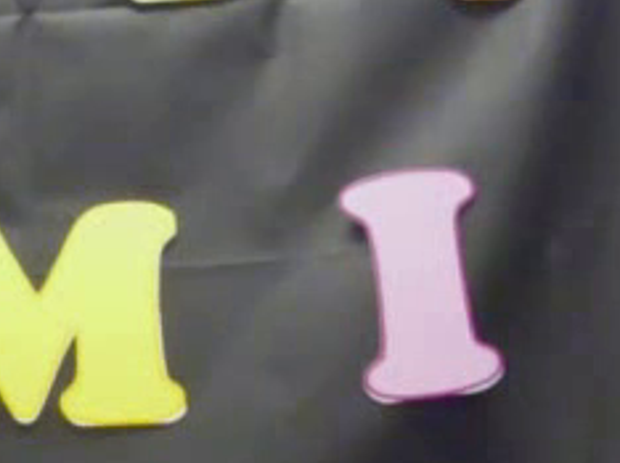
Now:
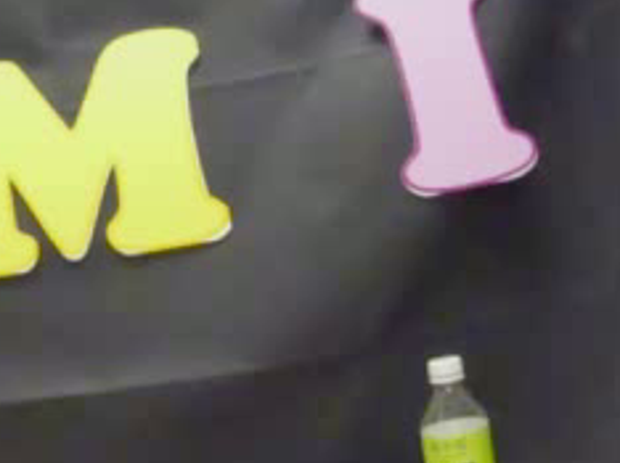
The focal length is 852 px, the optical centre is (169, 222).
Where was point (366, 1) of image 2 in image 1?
[351, 198]
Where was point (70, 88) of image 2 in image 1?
[41, 250]
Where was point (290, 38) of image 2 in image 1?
[270, 226]
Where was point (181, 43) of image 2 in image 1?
[159, 220]
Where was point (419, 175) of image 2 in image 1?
[381, 382]
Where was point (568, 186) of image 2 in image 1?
[531, 394]
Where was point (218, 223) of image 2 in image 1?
[173, 406]
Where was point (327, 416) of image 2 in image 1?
out of view
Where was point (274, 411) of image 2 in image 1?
out of view
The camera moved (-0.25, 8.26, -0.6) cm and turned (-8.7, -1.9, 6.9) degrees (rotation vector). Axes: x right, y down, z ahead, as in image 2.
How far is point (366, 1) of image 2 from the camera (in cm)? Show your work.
Same point in image 1: (351, 198)
Lens distortion: too large to triangulate
Depth by eye ≈ 96.9 cm
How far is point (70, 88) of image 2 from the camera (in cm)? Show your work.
Same point in image 1: (41, 250)
Lens distortion: too large to triangulate
Depth by eye ≈ 103.7 cm
